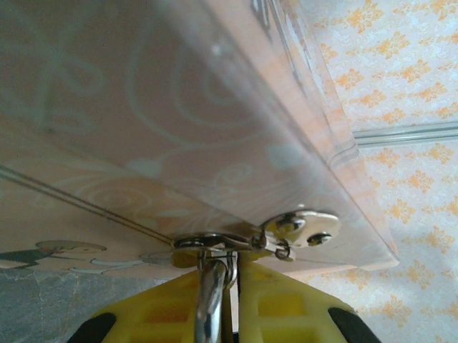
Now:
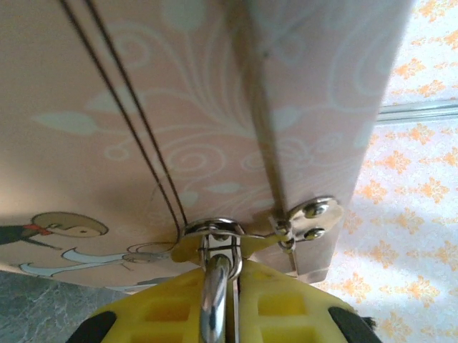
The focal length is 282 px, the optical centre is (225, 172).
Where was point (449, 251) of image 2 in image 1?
[418, 270]
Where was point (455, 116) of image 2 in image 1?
[417, 141]
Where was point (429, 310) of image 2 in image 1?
[402, 330]
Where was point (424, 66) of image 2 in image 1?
[385, 96]
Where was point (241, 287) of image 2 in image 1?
on the gripper
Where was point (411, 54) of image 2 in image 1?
[374, 86]
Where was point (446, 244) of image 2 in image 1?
[415, 263]
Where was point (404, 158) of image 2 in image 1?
[374, 180]
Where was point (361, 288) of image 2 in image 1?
hidden
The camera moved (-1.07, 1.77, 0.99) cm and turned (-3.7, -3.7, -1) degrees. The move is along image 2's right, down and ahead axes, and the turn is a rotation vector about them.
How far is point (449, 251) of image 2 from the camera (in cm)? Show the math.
In image 1: (418, 270)
Lens distortion: small
With the camera's turn undone = (418, 270) rotated by (3.7, 3.7, 1) degrees = (440, 258)
Disparity in x = 440 - 449 = -9 px, too small to triangulate
Depth by eye: about 57.4 cm
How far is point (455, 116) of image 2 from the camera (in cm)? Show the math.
In image 1: (417, 141)
Lens distortion: small
With the camera's turn undone = (417, 141) rotated by (3.7, 3.7, 1) degrees = (448, 124)
Disparity in y = 124 - 116 = 8 px, too small to triangulate
Depth by eye: about 66.5 cm
